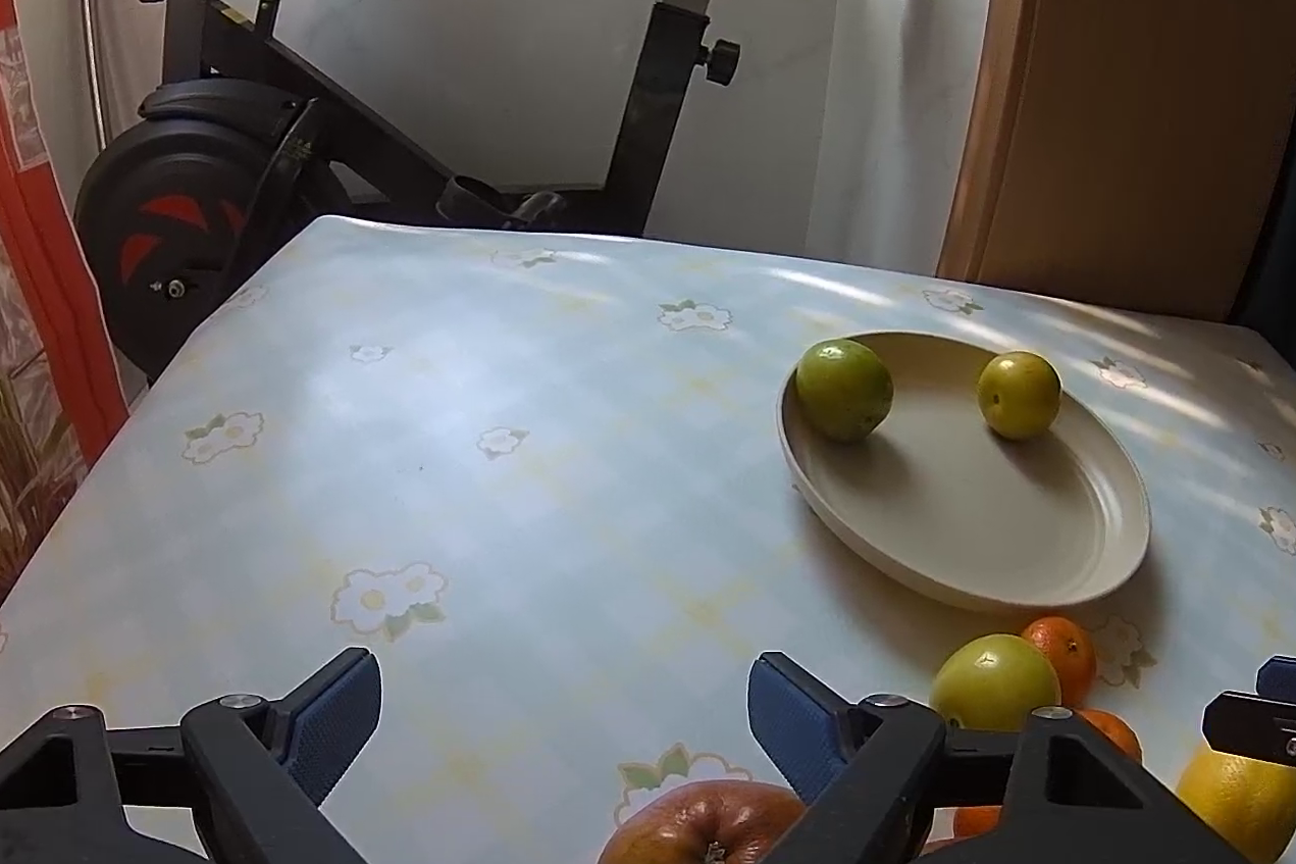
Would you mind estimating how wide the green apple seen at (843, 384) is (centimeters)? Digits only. 4.9
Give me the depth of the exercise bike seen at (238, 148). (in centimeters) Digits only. 78.4
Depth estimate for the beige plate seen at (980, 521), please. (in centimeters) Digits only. 31.9
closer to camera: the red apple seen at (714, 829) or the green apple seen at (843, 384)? red apple
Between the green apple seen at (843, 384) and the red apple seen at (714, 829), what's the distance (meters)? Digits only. 0.226
